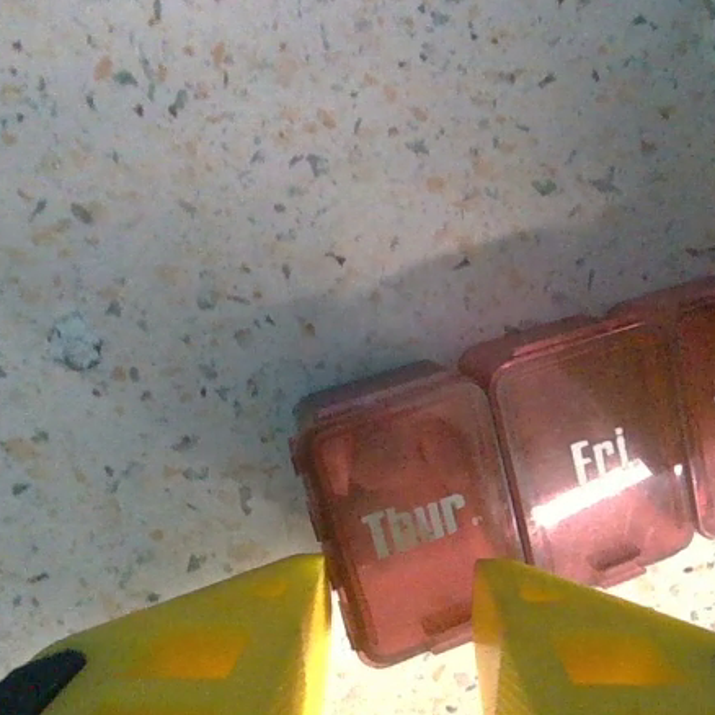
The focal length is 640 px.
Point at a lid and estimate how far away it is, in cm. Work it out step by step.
Position in the image: (405, 485)
Edge pixels: (379, 390), (453, 645)
Span in pixels = sqrt((453 - 379)^2 + (645 - 390)^2) = 266 px
True span ≈ 4.0 cm
Distance from the camera = focal length * true span / span in pixels = 640 * 4.0 / 266 = 9.6 cm
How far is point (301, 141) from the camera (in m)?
0.102
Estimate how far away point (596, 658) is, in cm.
7.0
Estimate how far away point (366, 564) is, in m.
0.089
